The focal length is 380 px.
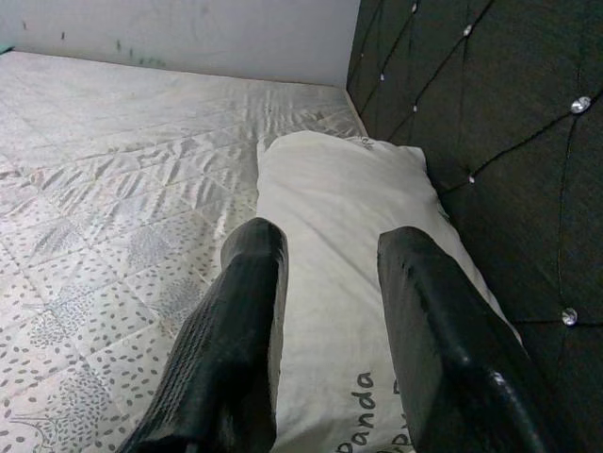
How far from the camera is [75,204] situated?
2.328 feet

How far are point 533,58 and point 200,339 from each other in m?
0.558

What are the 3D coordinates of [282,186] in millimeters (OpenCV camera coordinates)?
(-32, -56, 609)

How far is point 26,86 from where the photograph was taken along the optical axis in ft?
3.706

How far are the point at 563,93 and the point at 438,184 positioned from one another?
0.286 m

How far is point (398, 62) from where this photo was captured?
3.024 feet

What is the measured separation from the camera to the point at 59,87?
1.152 meters

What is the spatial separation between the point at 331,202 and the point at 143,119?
0.739 metres

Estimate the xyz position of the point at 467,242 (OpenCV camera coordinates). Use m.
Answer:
(0.255, 0.031, 0.594)

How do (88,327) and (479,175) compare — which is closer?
(88,327)

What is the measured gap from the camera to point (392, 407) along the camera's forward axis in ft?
1.174

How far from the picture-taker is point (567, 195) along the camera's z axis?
41.2 centimetres

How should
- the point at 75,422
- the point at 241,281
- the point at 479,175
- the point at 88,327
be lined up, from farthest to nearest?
the point at 479,175
the point at 88,327
the point at 75,422
the point at 241,281

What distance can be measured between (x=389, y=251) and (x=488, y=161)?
53.0 centimetres

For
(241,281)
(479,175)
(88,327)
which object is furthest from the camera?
(479,175)

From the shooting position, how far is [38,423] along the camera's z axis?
40.7 cm

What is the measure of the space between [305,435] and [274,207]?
30.7 cm

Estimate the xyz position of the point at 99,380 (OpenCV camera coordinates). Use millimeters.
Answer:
(-239, 187, 451)

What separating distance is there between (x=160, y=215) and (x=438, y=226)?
492mm

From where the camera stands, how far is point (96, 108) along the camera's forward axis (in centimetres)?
106.3

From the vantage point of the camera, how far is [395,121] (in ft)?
3.031

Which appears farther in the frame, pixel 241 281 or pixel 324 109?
pixel 324 109

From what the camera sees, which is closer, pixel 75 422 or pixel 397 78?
pixel 75 422
